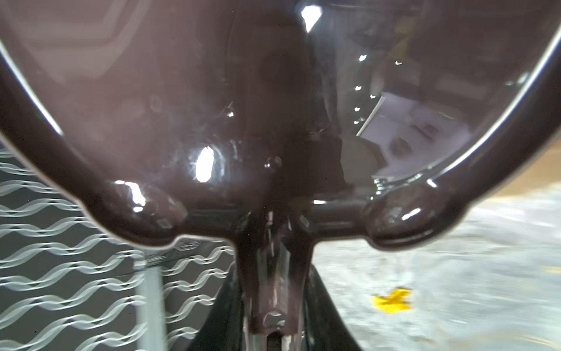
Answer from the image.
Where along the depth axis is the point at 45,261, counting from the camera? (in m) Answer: 0.344 m
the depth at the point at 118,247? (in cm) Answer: 40.8 cm
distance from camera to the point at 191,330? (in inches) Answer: 15.9 in
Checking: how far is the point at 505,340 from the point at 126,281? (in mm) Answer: 625 mm
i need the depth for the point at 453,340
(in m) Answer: 0.319 m
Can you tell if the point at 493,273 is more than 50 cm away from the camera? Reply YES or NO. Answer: NO
